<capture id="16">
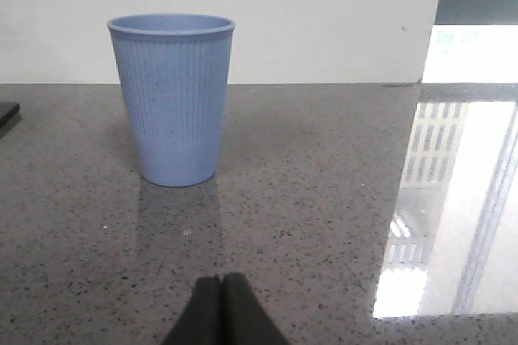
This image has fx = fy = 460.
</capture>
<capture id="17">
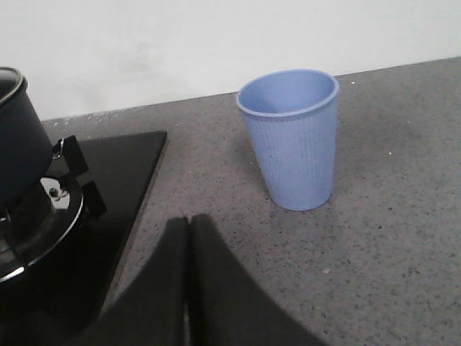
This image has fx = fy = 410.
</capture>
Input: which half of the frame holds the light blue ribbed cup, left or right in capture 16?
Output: left
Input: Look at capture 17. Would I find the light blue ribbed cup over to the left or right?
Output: right
